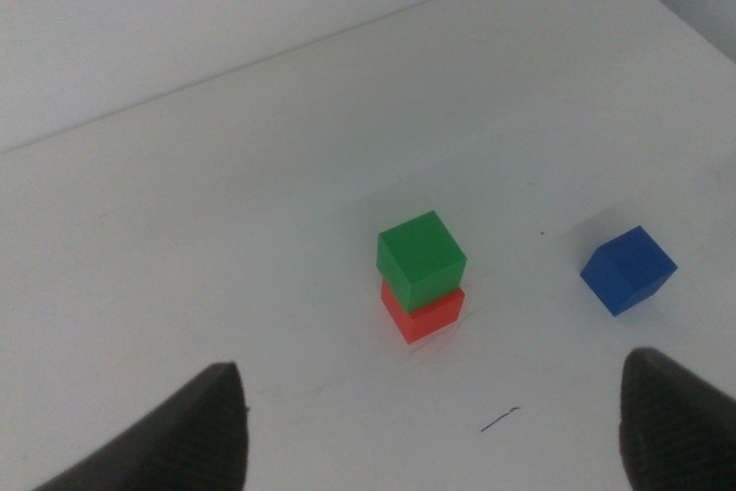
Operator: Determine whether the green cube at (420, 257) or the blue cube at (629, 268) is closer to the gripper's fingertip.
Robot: the green cube
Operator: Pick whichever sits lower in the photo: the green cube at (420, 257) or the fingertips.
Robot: the fingertips
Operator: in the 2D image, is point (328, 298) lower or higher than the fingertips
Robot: higher
